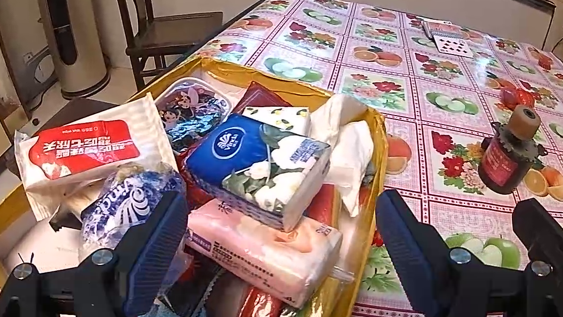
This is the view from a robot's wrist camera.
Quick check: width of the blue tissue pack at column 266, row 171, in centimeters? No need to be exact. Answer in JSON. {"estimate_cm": 5}
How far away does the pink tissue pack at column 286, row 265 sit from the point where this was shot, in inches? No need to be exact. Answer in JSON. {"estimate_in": 5}
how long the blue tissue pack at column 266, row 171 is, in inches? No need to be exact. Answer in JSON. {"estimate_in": 3}
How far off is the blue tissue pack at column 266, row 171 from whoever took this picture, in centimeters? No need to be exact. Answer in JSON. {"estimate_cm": 16}
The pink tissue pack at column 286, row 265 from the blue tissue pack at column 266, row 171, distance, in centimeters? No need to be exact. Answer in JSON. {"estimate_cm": 5}
